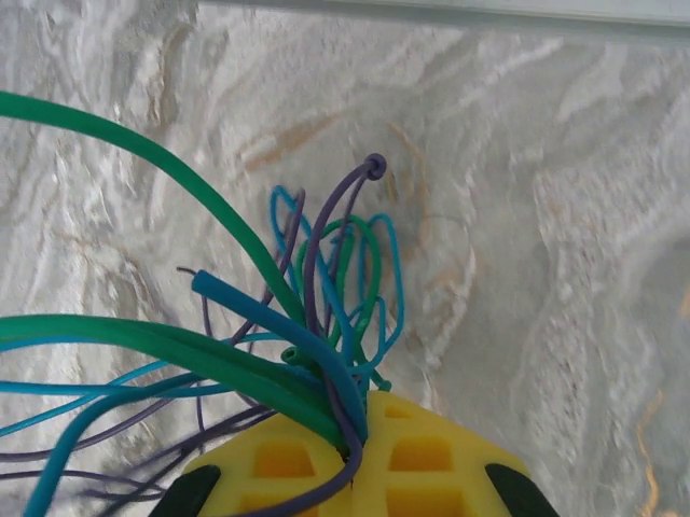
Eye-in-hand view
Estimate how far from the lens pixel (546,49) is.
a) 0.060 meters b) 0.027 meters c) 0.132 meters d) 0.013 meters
c
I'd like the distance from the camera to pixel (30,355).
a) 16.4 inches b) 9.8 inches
b
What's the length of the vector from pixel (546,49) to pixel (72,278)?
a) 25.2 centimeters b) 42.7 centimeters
a
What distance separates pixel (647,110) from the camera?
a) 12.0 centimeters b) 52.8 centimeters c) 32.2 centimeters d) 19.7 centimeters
a
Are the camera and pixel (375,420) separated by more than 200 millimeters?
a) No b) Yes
a
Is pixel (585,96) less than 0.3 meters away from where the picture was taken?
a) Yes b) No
a
